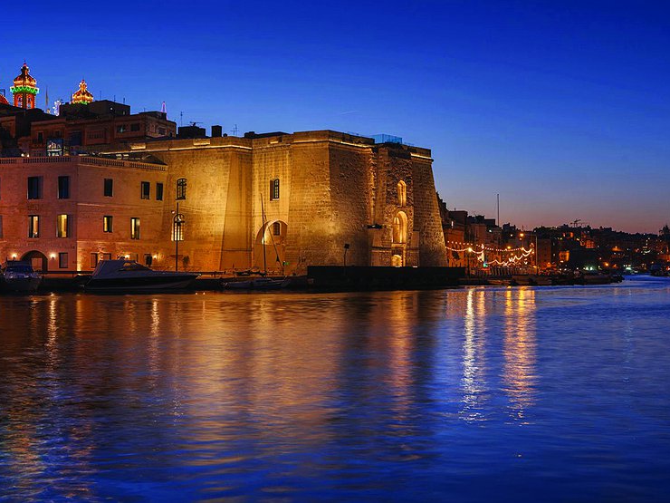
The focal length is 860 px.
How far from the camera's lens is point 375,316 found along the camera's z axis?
29.9 meters

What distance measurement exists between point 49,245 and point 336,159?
21286 mm

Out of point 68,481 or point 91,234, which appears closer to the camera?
point 68,481

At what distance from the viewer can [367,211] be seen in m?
66.8

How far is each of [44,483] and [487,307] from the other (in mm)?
32626

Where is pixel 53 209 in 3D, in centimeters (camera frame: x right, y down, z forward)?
(-1911, -283, 5834)

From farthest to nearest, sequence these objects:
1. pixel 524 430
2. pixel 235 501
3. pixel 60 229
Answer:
pixel 60 229
pixel 524 430
pixel 235 501

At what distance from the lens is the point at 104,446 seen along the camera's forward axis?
8510mm

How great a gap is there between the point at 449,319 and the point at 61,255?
3654cm

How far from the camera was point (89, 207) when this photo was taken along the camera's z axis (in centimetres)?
5864

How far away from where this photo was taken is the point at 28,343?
62.6 ft

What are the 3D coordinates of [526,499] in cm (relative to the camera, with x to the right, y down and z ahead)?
(149, 194, 679)

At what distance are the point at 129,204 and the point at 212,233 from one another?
6.59 metres

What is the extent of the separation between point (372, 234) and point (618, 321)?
3708 cm

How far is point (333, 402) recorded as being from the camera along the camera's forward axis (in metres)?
11.4

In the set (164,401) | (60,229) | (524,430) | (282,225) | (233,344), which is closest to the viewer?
(524,430)

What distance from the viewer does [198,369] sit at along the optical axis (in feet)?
48.3

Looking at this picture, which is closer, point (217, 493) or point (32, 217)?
point (217, 493)

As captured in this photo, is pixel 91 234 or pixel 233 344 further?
pixel 91 234

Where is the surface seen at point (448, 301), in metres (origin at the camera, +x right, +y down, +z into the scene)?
(5.75, 2.52, 43.93)

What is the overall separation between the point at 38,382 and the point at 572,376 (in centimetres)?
849

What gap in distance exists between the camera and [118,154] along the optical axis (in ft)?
211

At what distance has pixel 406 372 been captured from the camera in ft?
48.0
